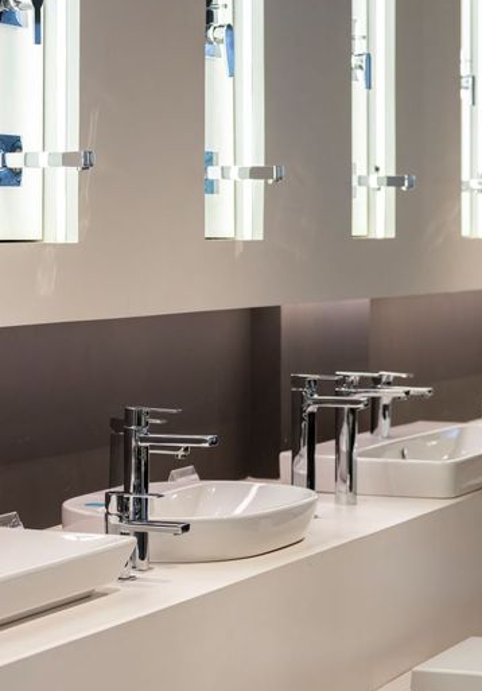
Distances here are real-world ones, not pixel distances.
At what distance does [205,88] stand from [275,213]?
321 millimetres

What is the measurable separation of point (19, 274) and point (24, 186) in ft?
0.55

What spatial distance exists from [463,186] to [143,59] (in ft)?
4.99

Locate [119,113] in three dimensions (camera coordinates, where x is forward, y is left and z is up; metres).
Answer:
(2.78, 0.20, 0.37)

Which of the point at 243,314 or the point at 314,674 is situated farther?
the point at 243,314

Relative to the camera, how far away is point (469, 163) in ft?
13.9

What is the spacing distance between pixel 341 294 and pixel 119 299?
81 cm

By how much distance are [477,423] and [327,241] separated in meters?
0.62

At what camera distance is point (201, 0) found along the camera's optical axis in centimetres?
298

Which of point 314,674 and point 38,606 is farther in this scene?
point 314,674

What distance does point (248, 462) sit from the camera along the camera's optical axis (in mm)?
3499

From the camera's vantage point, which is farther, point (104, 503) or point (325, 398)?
point (325, 398)

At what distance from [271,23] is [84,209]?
0.72 metres

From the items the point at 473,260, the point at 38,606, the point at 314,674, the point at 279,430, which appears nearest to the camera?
the point at 38,606

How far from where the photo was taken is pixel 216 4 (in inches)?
122

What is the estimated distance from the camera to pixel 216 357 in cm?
338

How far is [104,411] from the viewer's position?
304 centimetres

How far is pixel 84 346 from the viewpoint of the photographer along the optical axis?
2.98m

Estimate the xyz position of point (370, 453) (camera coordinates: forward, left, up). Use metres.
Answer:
(3.39, -0.26, -0.21)

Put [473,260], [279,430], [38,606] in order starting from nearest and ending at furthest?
1. [38,606]
2. [279,430]
3. [473,260]

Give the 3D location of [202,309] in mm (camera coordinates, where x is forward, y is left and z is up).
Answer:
(3034, 67, 64)

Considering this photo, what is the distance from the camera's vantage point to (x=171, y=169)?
115 inches

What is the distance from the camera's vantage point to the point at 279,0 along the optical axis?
10.6 feet
